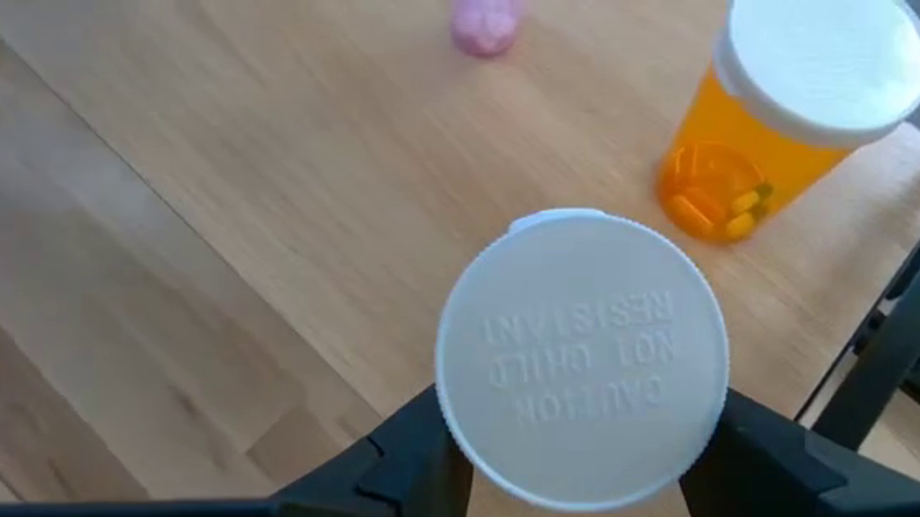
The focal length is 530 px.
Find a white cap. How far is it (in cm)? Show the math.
Location: (583, 354)
Edges: (581, 209), (581, 511)
Span in the image = 511 - 209 = 302 px
Real span ~ 4.5 cm
Depth = focal length * real span / span in the image = 530 * 4.5 / 302 = 7.9 cm
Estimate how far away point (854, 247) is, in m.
0.17
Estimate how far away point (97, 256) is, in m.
0.30
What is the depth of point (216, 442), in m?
0.28
